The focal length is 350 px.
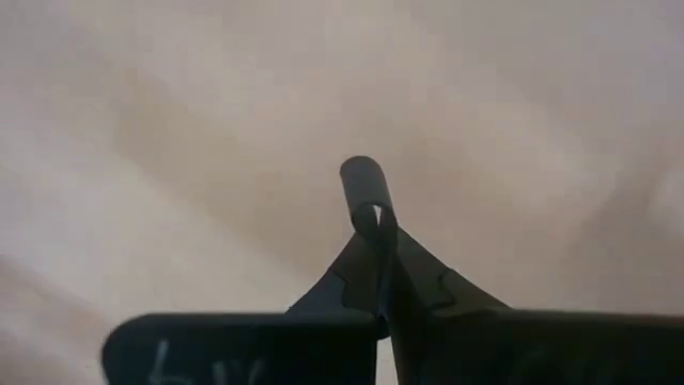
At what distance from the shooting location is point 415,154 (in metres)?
0.174

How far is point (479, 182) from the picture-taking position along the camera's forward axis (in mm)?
174

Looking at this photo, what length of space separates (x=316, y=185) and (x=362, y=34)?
76 mm

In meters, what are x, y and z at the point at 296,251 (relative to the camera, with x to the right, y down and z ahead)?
(-0.024, 0.033, 0.188)

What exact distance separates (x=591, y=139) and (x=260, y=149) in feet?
0.535

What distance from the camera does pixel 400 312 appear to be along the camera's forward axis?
7.8 cm

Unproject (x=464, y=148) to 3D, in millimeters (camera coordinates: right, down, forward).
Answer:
(61, -21, 171)

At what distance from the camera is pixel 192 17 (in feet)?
0.547

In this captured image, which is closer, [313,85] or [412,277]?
[412,277]

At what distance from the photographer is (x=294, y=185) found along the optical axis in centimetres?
18.1

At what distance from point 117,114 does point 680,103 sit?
10.83 inches

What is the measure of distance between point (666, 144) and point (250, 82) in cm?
20.3

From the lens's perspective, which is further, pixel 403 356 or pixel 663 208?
pixel 663 208

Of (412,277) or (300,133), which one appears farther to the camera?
(300,133)

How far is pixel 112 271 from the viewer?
0.198 meters

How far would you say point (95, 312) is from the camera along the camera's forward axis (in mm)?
204

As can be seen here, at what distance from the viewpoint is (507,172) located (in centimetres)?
17.2

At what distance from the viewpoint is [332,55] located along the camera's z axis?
0.546ft

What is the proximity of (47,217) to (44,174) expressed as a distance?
2.4 cm

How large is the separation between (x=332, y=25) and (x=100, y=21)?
0.115 meters

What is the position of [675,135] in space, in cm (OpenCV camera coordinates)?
(16.0, -2.7, 16.4)
